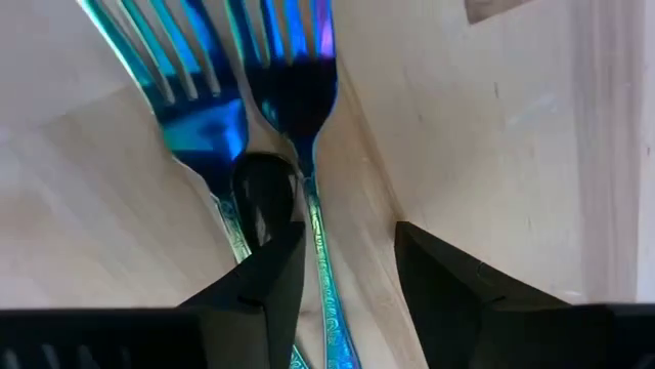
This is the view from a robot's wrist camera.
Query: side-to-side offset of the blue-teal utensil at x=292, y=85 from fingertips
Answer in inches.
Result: left by 0.8 in
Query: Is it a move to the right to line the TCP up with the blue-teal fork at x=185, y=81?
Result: no
